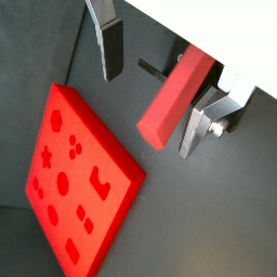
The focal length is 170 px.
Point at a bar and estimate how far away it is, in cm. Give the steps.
Location: (173, 97)
Endpoints: (161, 88), (187, 105)
Size in the image = √((187 − 161)² + (105 − 88)²) = 31 px
Actual size ≈ 3.0 cm
Depth = focal length × actual size / size in the image = 170 × 3.0 / 31 = 16.5 cm
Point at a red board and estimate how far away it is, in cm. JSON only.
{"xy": [76, 179], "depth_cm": 31.6}
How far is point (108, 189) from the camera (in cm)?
30.0
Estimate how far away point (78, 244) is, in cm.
32.0
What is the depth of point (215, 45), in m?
0.072
